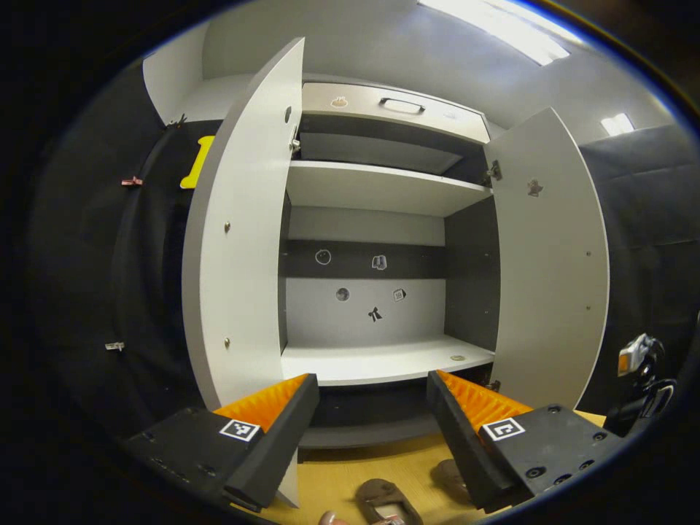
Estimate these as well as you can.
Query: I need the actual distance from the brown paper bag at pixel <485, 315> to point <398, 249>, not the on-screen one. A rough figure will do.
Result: Brown paper bag not visible
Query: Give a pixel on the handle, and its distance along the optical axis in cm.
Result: <405, 101>, 46cm
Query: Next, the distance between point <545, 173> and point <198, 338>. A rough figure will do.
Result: 57cm
